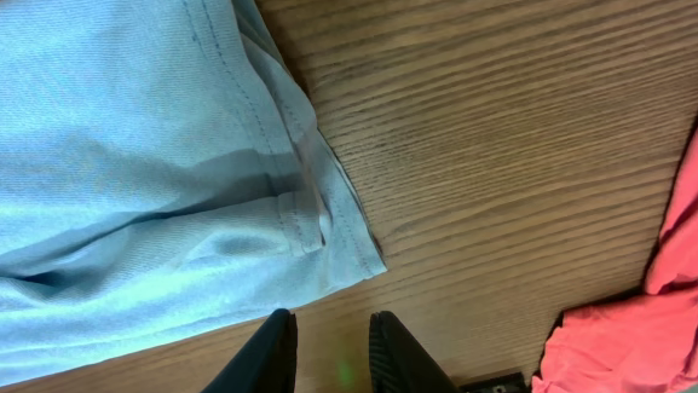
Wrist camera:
1. How far does the spot at pixel column 398, row 39 lie from the point of view of this shot?
Maybe 15.3 centimetres.
2. How far does the spot at pixel column 9, row 330 lie from the point of view of this shot?
Maybe 20.8 centimetres.
3. How far does the spot at pixel column 229, row 23 lie from the point of view of this shot?
Maybe 13.8 centimetres.
4. How far does the spot at pixel column 29, row 155 lie from the point of view of this shot?
Maybe 15.9 centimetres.
5. How far does the spot at pixel column 512, row 157 lie from the point of view of this shot?
Maybe 19.7 centimetres.
6. How far does the spot at pixel column 628, row 367 lie from the point of view of this shot?
Maybe 33.8 centimetres.
7. Please report the distance between the lens and the spot at pixel column 150, row 237.
Approximately 18.4 centimetres.
